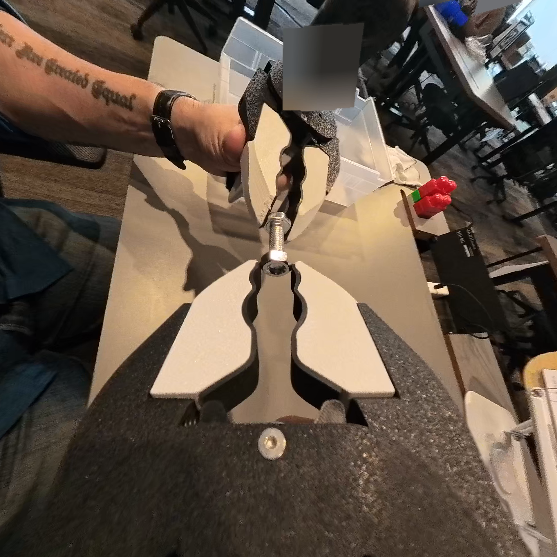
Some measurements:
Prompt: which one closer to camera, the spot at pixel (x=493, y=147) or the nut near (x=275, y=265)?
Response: That's the nut near (x=275, y=265).

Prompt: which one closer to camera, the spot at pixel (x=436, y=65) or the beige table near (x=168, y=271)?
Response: That's the beige table near (x=168, y=271).

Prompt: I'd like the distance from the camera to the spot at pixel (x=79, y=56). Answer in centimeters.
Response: About 122.0 cm from the camera.

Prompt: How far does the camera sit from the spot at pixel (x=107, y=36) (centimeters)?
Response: Roughly 133.5 cm from the viewpoint.

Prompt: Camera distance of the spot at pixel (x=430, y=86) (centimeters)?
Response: That's 224.0 cm.

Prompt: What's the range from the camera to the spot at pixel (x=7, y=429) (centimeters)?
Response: 27.1 cm from the camera.

